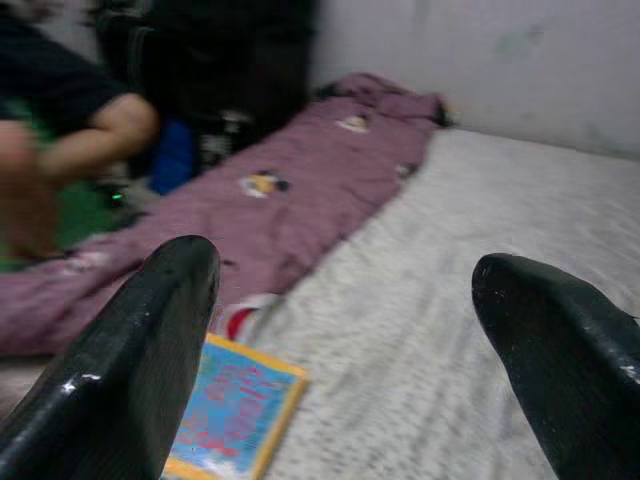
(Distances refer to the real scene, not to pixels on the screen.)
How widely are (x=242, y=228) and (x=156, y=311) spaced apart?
0.696 metres

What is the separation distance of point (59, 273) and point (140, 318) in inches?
22.12

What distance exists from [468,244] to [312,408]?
18.06 inches

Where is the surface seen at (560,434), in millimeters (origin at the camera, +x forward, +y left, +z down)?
(70, -41, 33)

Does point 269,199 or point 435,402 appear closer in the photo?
point 435,402

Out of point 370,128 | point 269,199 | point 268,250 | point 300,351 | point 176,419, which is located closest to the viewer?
point 176,419

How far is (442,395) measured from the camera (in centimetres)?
49.0

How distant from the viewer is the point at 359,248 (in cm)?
75.2

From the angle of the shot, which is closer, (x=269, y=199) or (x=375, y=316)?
(x=375, y=316)

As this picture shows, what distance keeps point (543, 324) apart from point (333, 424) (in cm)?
43.0

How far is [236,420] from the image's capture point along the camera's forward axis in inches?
17.57

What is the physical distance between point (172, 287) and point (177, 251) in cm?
1.6

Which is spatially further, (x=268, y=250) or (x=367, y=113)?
(x=367, y=113)

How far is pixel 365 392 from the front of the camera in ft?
1.619

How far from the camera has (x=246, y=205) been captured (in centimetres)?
84.2

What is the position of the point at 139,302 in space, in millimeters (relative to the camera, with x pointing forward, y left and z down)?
(67, 30, 10)

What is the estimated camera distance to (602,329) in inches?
2.48

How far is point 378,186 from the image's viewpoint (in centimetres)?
93.1

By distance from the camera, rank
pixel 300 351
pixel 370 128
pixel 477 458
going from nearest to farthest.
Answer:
pixel 477 458 < pixel 300 351 < pixel 370 128

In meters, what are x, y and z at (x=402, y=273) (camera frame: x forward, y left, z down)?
(0.694, -0.137, 0.054)

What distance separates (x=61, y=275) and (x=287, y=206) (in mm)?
422

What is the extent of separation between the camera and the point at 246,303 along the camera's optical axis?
572mm

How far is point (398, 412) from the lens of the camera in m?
0.471
